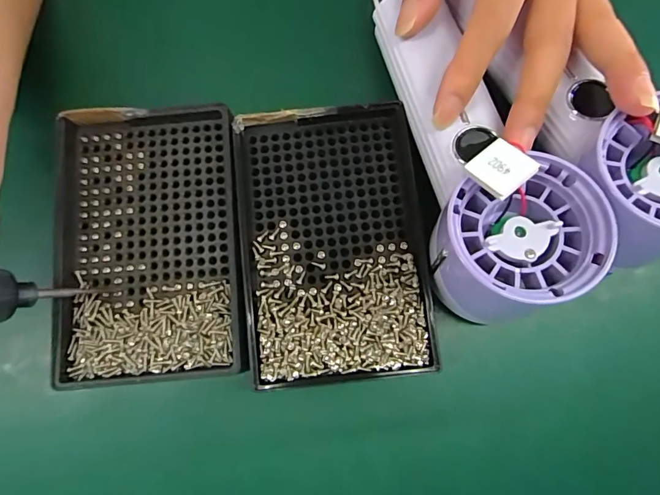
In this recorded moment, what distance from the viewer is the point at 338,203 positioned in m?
0.215

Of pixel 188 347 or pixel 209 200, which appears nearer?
pixel 188 347

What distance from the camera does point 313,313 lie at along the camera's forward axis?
0.668ft

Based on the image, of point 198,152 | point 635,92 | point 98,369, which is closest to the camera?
point 635,92

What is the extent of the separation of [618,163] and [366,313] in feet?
0.422

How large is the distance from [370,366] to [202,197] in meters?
0.123

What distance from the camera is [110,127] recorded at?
0.742ft

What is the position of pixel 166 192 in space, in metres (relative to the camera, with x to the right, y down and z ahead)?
(-0.087, -0.029, 0.221)

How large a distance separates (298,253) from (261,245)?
1.9cm

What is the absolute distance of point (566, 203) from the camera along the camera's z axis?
0.173 metres

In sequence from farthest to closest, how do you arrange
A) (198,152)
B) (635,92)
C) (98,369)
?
(198,152) → (98,369) → (635,92)

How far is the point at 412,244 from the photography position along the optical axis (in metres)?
0.207

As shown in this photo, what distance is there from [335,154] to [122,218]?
0.118 m

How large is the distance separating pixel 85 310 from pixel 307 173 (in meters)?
0.132

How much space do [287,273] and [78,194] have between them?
0.396 feet

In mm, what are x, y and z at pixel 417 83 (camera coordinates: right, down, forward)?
(44, -83, 208)

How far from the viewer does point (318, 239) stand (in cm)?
21.2

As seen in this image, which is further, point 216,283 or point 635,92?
point 216,283

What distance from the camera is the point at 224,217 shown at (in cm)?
21.7

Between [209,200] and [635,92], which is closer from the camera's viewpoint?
[635,92]

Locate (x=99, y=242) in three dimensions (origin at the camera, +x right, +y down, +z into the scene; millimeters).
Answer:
(-121, -2, 217)

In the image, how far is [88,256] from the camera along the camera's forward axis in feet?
0.709

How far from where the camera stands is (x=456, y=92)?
18.3 cm
